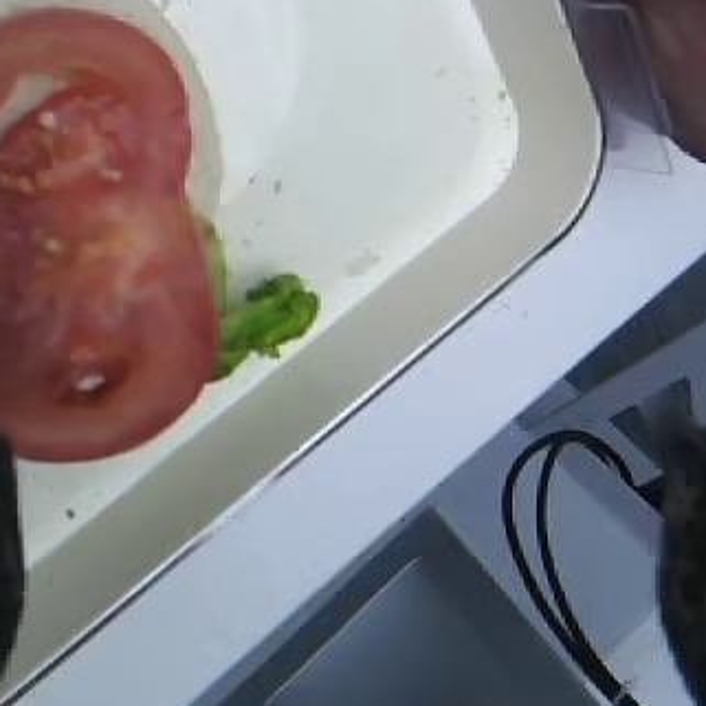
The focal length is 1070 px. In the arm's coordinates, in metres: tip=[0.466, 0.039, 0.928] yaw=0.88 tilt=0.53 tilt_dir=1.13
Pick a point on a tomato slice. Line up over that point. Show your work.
Tomato slice: at (47, 232)
Going straight down, the gripper lands at: (57, 279)
Offset right in the image ≈ 0.000 m
Offset up in the image ≈ 0.010 m
Image right, in the arm's axes = (cos(yaw), sin(yaw)) = (cos(0.88), sin(0.88)) = (0.637, 0.771)
Image up, in the arm's axes = (-sin(yaw), cos(yaw)) = (-0.771, 0.637)
Move = offset right * image right + offset up * image up = 0.000 * (0.637, 0.771) + 0.010 * (-0.771, 0.637) = (-0.008, 0.006) m
Goal = tip + move = (0.466, 0.039) + (-0.008, 0.006) = (0.458, 0.045) m
Distance to move = sqrt((-0.008)^2 + 0.006^2) = 0.010 m
Already lined up (within 0.02 m)? 0.010 < 0.02, so yes
